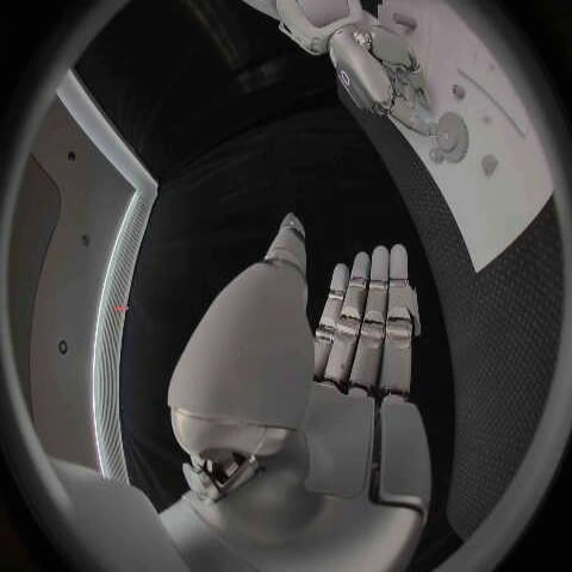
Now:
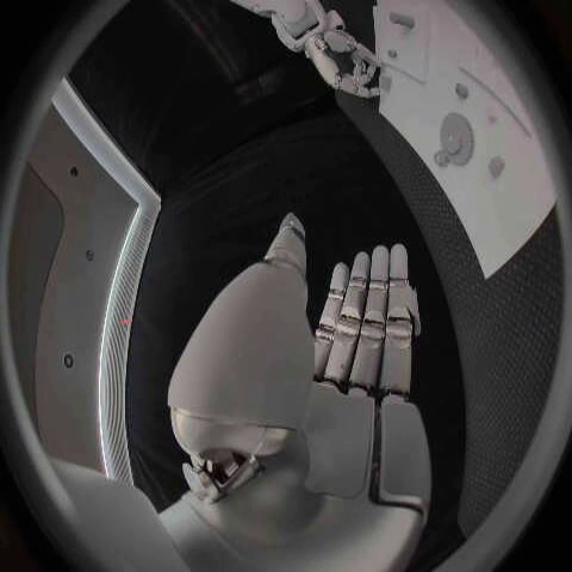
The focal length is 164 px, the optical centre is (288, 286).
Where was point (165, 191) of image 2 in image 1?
[162, 177]
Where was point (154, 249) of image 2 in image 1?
[150, 235]
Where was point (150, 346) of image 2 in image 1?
[145, 332]
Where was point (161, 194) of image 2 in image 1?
[158, 180]
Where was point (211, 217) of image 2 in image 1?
[209, 204]
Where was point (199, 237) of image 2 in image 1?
[196, 224]
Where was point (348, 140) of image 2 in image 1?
[348, 134]
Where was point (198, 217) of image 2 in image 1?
[195, 204]
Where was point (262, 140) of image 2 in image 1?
[262, 129]
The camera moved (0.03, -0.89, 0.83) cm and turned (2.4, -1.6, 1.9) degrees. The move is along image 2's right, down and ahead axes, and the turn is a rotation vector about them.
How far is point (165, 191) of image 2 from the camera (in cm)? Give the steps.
In image 1: (162, 177)
Lens distortion: too large to triangulate
Depth ~ 136.4 cm
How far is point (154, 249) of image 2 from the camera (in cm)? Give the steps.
In image 1: (150, 235)
Lens distortion: too large to triangulate
Depth ~ 119.9 cm
